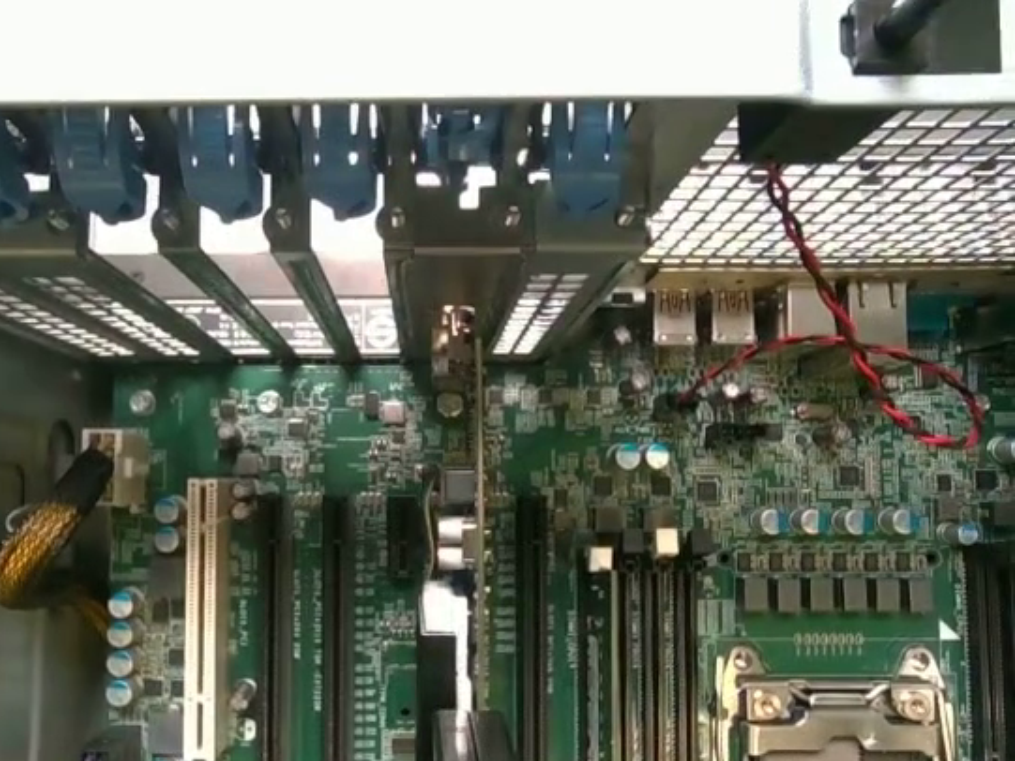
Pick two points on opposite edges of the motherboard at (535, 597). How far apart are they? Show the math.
Physical size ~ 27.3 cm
Endpoints: (113, 588), (967, 607)
Size in the image = sqrt((967 - 113)**2 + (607 - 588)**2) = 854 px
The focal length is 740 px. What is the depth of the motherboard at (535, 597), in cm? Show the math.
Depth = focal length * physical size / size in the image = 740 * 27.3 / 854 = 23.7 cm
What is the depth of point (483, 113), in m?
0.12
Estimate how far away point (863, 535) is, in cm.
23.4
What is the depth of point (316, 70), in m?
0.09
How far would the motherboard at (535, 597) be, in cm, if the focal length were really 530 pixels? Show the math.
Depth = focal length * physical size / size in the image = 530 * 27.3 / 854 = 16.9 cm
